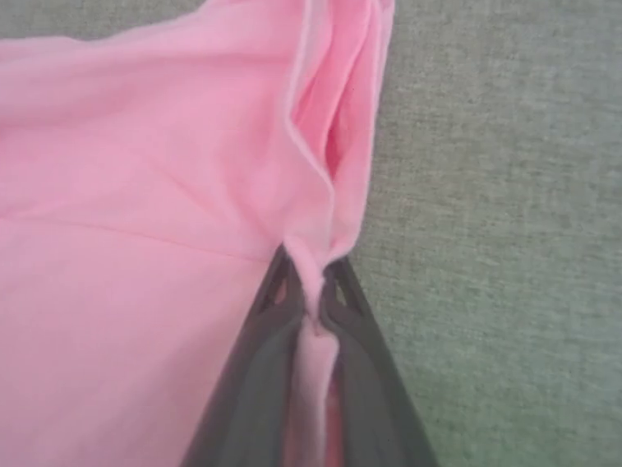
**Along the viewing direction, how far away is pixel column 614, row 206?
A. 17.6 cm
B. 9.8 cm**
B. 9.8 cm

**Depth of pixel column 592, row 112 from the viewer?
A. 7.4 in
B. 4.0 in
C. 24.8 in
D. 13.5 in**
B. 4.0 in

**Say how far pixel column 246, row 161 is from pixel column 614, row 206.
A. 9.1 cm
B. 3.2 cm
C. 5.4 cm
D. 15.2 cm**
A. 9.1 cm

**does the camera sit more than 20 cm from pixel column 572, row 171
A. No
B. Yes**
A. No

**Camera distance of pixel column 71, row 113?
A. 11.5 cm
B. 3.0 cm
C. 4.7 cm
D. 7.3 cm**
A. 11.5 cm

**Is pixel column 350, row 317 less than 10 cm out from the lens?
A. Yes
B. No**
A. Yes

